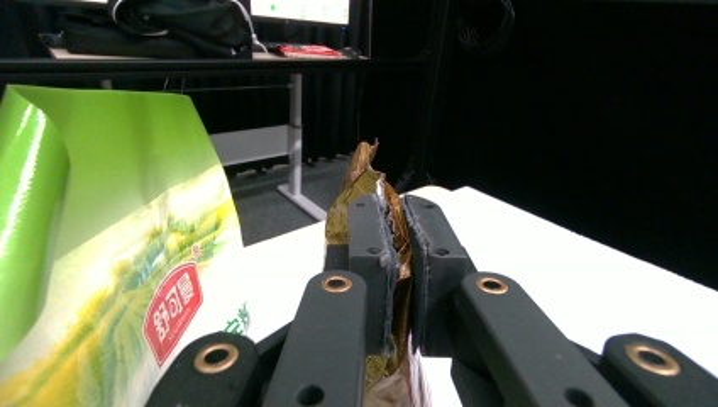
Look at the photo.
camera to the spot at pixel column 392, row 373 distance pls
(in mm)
around 87 mm
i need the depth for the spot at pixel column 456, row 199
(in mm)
around 527 mm
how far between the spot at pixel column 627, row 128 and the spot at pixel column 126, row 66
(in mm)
around 1318 mm
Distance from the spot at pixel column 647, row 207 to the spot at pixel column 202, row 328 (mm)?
around 1277 mm
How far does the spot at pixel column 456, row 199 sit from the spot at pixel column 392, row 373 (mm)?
around 461 mm
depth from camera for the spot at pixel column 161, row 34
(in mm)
around 925 mm
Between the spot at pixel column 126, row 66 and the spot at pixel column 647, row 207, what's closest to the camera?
the spot at pixel column 126, row 66
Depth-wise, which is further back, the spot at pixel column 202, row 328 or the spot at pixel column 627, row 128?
the spot at pixel column 627, row 128
